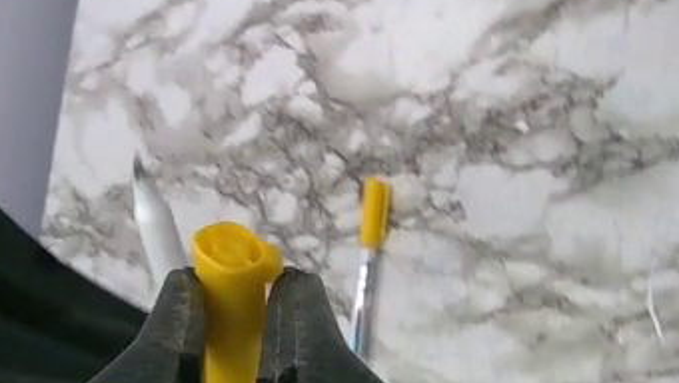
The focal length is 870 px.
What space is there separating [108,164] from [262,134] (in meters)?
0.176

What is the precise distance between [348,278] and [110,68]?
331 millimetres

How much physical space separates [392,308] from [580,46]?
0.175 meters

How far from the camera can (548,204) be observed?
44.9 cm

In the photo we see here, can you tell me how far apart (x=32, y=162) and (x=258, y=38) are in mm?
303

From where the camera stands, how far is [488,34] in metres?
0.492

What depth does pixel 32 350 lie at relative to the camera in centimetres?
20.2

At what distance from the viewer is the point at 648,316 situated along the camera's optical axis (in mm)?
405

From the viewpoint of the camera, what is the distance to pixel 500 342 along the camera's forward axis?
449mm

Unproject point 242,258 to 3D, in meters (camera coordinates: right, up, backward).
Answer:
(-0.015, -0.011, -0.137)

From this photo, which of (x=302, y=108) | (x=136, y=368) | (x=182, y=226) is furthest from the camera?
(x=182, y=226)

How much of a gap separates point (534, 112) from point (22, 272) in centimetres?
31.2

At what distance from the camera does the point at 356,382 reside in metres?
0.095

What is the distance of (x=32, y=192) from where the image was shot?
2.606 feet

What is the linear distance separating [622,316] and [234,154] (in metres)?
0.295

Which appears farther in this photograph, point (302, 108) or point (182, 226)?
point (182, 226)

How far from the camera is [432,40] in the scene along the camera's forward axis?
20.33 inches

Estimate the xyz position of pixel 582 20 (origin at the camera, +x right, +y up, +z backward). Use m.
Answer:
(0.126, 0.089, -0.458)

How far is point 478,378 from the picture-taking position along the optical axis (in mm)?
452

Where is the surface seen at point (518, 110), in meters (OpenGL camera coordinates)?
(0.095, 0.043, -0.470)

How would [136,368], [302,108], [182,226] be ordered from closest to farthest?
[136,368], [302,108], [182,226]

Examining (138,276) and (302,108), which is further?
(138,276)
